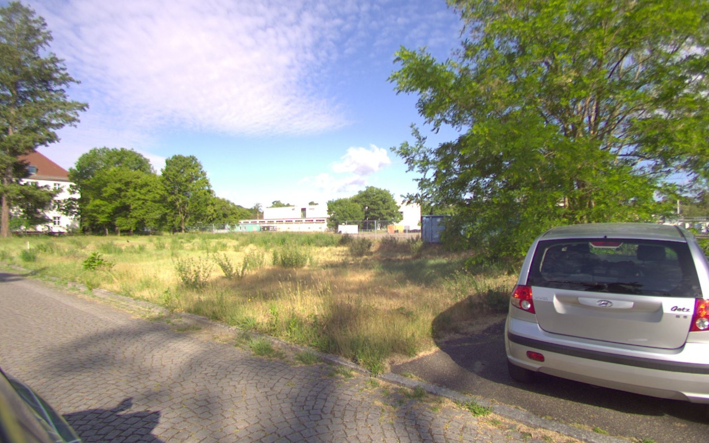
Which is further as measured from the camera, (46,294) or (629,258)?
(46,294)

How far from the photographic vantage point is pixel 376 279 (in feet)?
31.8

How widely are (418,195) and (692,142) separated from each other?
5095 mm

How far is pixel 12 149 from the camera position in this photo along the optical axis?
144ft

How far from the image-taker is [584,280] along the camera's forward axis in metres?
3.55

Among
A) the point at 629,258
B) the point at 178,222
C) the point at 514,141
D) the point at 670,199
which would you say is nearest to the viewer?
the point at 629,258

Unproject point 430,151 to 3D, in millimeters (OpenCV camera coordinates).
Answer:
(2085, -1854, 10509)

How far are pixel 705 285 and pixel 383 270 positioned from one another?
8.46m

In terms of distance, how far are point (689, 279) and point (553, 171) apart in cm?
406

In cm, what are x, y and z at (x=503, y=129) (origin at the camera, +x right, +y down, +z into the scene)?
(232, -140, 603)

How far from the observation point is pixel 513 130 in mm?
6619

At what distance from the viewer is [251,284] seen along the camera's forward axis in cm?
1037

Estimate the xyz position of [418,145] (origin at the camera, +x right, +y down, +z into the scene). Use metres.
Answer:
(1.79, -2.06, 10.64)

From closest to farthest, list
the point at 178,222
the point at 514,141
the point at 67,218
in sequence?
the point at 514,141 < the point at 178,222 < the point at 67,218

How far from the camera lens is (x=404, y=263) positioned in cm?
1254

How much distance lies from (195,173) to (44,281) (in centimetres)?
4352

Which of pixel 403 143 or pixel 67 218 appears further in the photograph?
pixel 67 218

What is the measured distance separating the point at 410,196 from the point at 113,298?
720 cm

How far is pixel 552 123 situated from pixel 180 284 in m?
9.11

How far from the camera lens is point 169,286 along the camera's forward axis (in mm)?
9046

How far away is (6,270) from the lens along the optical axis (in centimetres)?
1544

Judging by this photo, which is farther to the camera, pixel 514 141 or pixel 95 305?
pixel 95 305

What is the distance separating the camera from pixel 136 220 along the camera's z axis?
221ft
